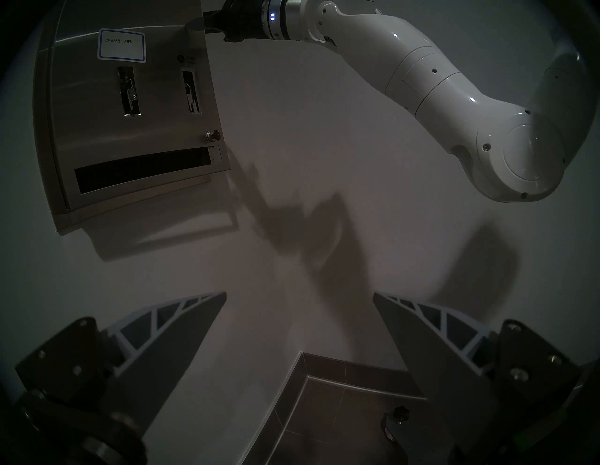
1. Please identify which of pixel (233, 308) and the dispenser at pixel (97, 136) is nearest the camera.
The dispenser at pixel (97, 136).
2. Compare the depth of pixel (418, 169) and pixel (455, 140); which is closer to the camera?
Pixel (455, 140).
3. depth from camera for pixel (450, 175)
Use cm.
55.1 centimeters.
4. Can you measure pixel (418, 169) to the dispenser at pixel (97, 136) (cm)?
68.5 centimeters.
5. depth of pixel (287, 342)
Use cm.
92.9 centimeters.
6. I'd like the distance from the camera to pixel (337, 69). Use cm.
56.8 centimeters.
